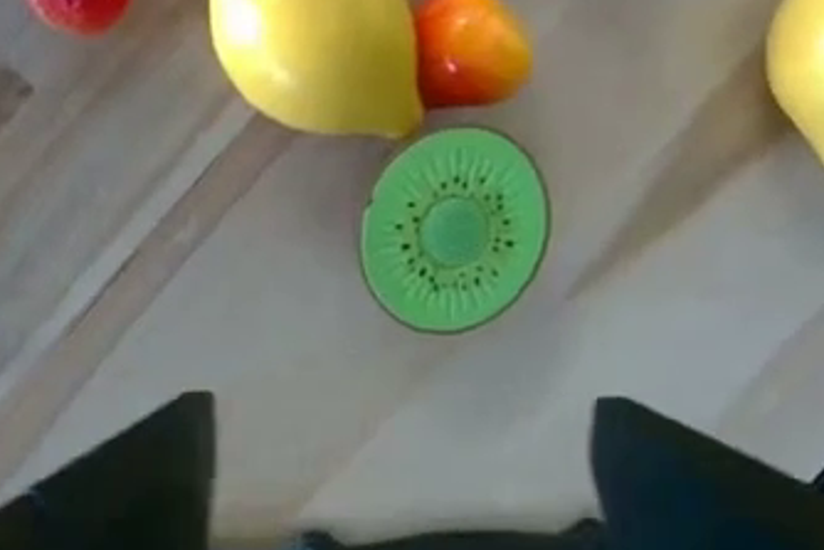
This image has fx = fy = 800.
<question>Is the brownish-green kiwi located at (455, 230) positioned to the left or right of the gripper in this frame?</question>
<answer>right</answer>
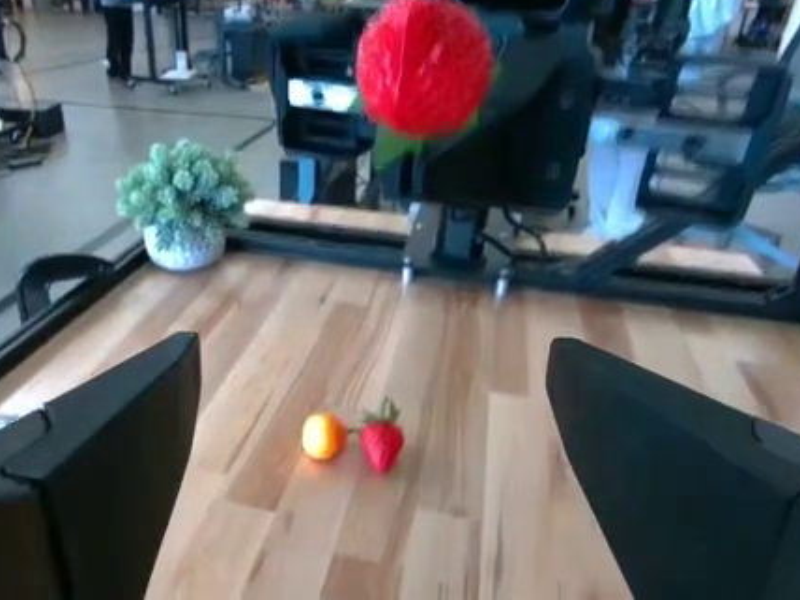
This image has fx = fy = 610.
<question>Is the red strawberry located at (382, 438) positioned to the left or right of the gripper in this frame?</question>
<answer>right</answer>
